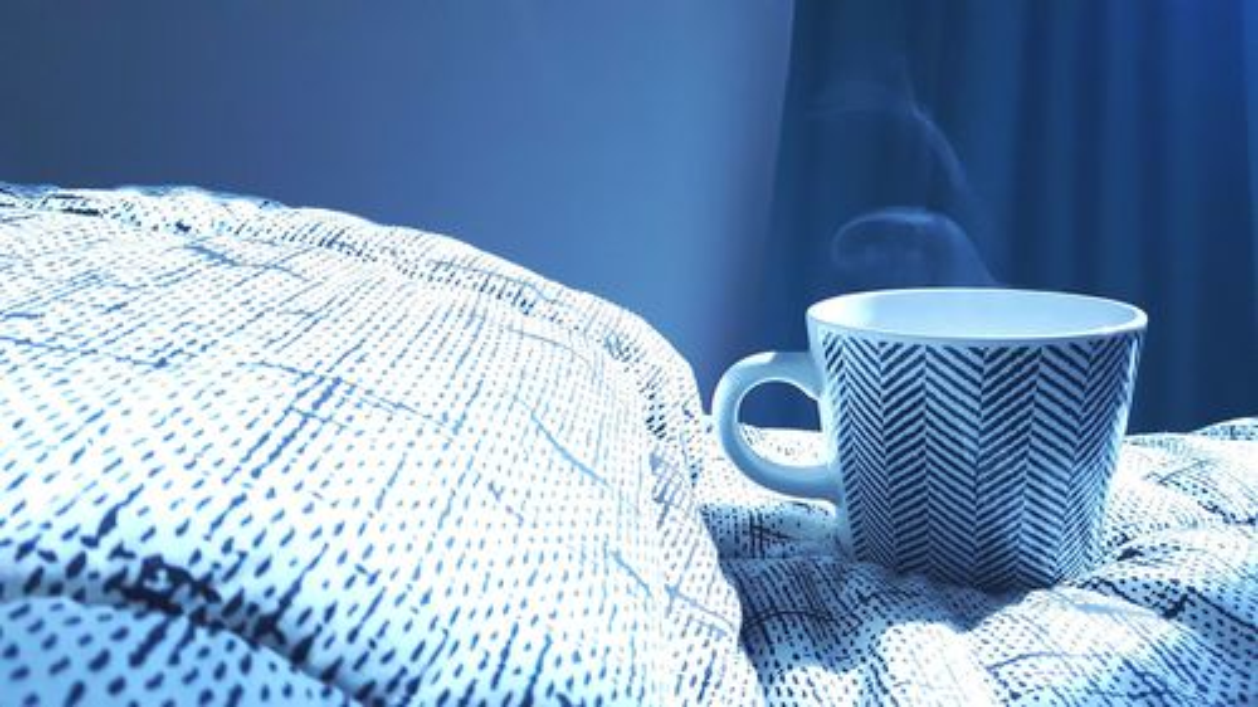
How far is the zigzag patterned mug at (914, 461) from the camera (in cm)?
30.2
